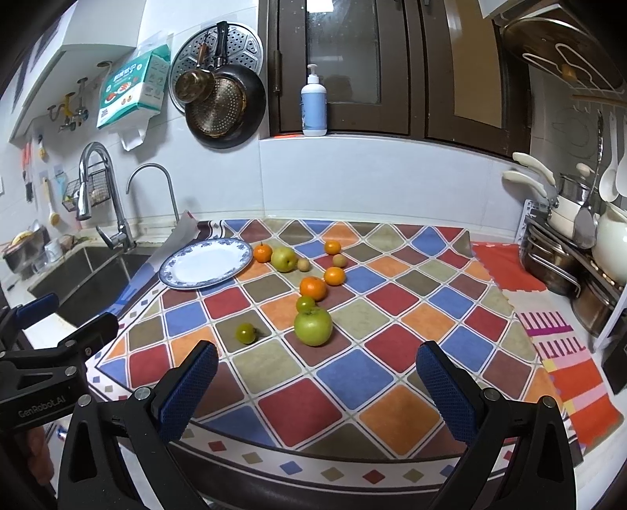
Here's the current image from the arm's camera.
How far away from the viewer does the spot at pixel (x=196, y=120) sit? (in centimetres) Digits only.
Answer:
46.2
Can you tell how far the spot at pixel (x=294, y=329) is from the camera? (in centimetres) Digits only.
Answer:
30.7
Given 60 cm, is the spot at pixel (x=278, y=383) nearer the camera than that?
Answer:
Yes.
Tell me the distance from the viewpoint to the spot at pixel (x=338, y=197). (in centimetres) Digits only.
Answer:
57.6
Along the viewing direction, how far away is the spot at pixel (x=385, y=140)? (in centimetres) Digits only.
Answer:
48.5
Along the viewing direction, how far away is the spot at pixel (x=427, y=153)? (in centimetres) Digits only.
Answer:
48.1
How far away from the viewer does the spot at pixel (x=499, y=258) sit? (in centimetres) Digits only.
Answer:
49.2
